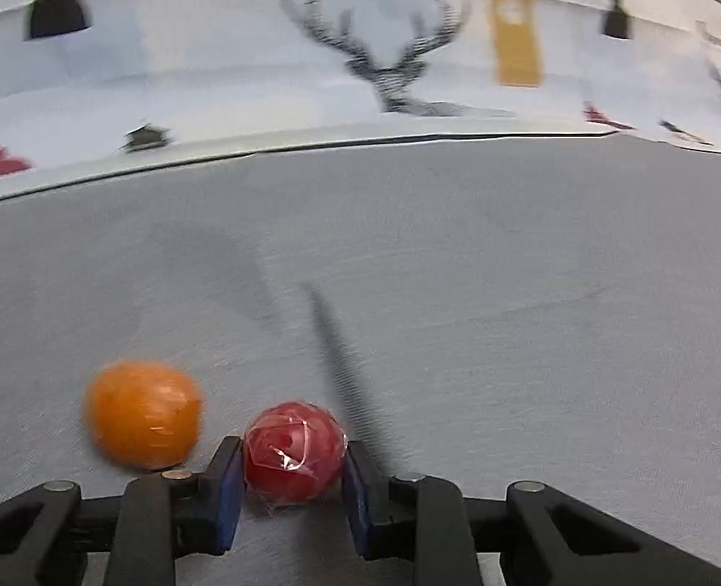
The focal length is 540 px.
[INFO] more distant of point column 685, row 215 / point column 212, row 576: Point column 685, row 215.
[INFO] depth of point column 444, row 296: 23.9 cm.
[INFO] the small wrapped red fruit located at column 294, row 451 camera depth: 12.5 cm.
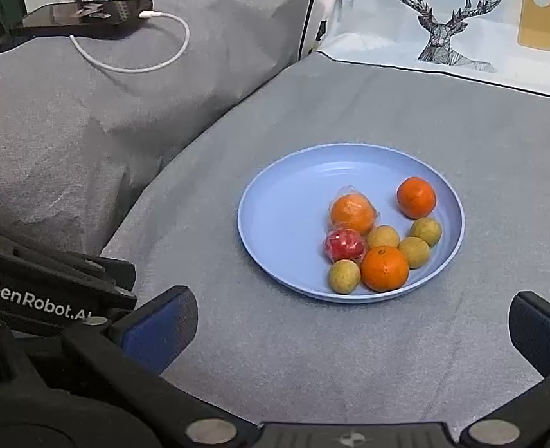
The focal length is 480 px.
[INFO] depth of the grey sheet located at column 520, row 199: 43.3 cm.
[INFO] the blue plate located at column 283, row 199 camera depth: 45.8 cm.
